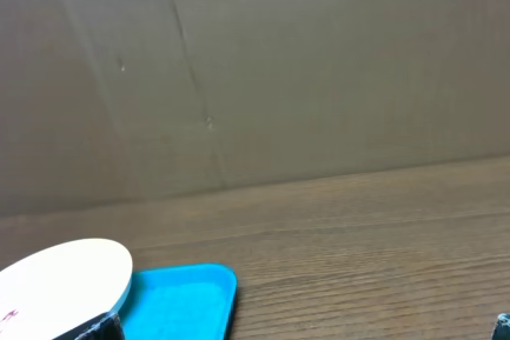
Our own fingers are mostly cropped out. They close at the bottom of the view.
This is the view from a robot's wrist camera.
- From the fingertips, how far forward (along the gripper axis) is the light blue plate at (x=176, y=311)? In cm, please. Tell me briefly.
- Still 22.8 centimetres.
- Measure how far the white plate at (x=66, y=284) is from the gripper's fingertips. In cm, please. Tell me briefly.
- Estimated at 44.3 centimetres.
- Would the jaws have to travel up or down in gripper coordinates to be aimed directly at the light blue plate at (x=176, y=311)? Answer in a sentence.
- The gripper should go down.
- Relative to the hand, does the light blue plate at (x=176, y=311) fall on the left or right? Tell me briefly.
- Left for the light blue plate at (x=176, y=311).
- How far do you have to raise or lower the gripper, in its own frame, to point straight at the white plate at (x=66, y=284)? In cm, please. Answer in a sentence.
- Shift 20.5 centimetres down.
